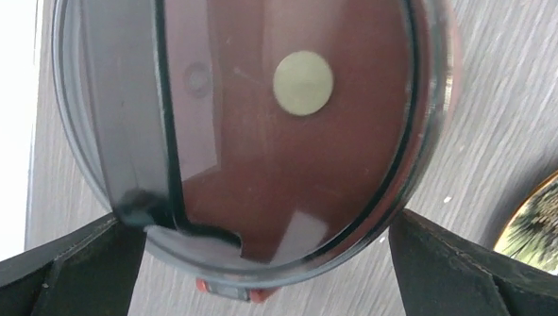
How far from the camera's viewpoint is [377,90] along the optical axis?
0.113 meters

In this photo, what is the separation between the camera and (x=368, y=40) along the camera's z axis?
11.1cm

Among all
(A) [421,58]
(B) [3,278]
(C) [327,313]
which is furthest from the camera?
(C) [327,313]

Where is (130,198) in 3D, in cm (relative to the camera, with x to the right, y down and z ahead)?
(-4.3, 1.2, 11.6)

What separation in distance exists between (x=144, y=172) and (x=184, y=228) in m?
0.021

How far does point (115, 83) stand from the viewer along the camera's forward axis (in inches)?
4.28

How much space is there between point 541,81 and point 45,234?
0.521 metres

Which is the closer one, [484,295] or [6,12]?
[484,295]

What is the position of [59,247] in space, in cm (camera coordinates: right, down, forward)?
(-5.5, 2.2, 10.0)

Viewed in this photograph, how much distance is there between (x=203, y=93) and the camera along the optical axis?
11.4cm

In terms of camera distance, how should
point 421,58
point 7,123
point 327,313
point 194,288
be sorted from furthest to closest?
point 7,123
point 194,288
point 327,313
point 421,58

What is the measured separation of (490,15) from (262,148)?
0.202 metres

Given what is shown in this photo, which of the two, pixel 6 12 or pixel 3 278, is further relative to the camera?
pixel 6 12

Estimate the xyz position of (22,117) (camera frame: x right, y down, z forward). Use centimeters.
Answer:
(-29.2, -4.6, 45.8)

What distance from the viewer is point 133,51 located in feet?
0.350

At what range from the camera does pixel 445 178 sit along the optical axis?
10.90 inches

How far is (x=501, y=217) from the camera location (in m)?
0.267

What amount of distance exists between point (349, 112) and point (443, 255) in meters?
0.045

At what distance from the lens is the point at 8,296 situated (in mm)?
71

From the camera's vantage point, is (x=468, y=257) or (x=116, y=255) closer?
(x=468, y=257)

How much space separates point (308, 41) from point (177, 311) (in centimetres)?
37.2

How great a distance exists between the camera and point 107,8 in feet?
0.348

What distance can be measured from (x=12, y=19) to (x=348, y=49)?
43.1 cm
